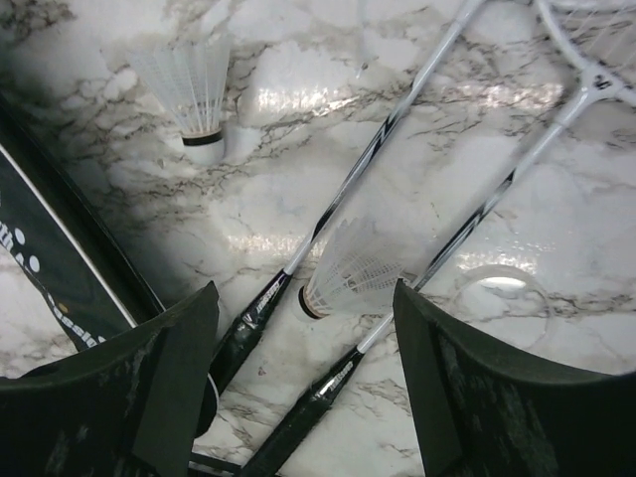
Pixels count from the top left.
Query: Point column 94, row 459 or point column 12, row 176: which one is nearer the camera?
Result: Point column 94, row 459
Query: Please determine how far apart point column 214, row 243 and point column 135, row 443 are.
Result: ~0.227 m
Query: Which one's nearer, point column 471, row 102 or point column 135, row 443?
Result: Point column 135, row 443
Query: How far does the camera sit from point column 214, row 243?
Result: ~0.299 m
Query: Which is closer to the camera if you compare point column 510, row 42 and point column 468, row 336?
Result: Point column 468, row 336
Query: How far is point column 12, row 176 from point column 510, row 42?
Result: ~0.305 m
